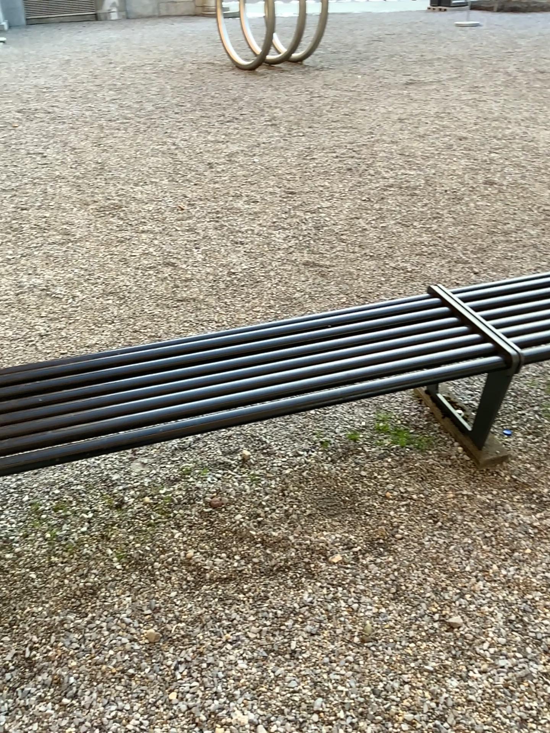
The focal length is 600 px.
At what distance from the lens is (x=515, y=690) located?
150 centimetres

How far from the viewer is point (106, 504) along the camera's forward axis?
82.2 inches

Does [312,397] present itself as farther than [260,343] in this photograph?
No

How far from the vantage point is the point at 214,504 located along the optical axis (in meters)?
2.06

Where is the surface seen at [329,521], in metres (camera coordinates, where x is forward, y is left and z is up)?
(1.99, -0.18, -0.53)

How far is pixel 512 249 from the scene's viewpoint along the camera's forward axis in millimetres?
3811

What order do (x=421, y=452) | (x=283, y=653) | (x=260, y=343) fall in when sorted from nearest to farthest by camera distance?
(x=283, y=653) → (x=260, y=343) → (x=421, y=452)

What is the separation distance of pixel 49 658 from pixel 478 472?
4.92ft

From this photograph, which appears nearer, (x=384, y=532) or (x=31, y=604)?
(x=31, y=604)

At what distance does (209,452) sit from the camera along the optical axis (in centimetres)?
228

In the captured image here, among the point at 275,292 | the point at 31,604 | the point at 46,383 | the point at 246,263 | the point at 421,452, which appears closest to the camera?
the point at 31,604

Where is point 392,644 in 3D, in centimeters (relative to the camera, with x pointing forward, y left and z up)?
(161, -32, -76)

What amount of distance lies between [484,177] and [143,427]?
4258 mm

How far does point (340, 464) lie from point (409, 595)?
59 cm

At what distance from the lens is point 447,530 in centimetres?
194

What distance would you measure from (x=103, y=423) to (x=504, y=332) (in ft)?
4.34

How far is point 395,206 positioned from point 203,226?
143 cm

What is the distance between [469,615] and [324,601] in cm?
41

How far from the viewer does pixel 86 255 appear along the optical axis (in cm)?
391

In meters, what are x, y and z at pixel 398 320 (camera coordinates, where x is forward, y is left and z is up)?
(2.18, -0.45, 0.14)

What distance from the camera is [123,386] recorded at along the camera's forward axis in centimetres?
185

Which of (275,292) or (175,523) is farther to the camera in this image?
(275,292)

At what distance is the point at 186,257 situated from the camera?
12.6ft
